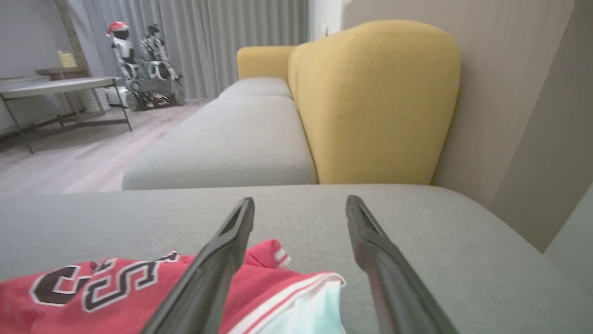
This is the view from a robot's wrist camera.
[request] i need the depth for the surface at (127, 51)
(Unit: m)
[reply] 2.884 metres or so.
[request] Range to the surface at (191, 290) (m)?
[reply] Roughly 0.064 metres.
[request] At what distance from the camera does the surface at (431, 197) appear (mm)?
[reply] Somewhere near 445 millimetres.
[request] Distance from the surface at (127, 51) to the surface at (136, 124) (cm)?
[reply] Close to 141.3 centimetres.
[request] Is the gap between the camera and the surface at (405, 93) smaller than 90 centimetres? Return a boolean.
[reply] true
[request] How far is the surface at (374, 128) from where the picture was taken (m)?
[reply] About 0.534 metres from the camera.
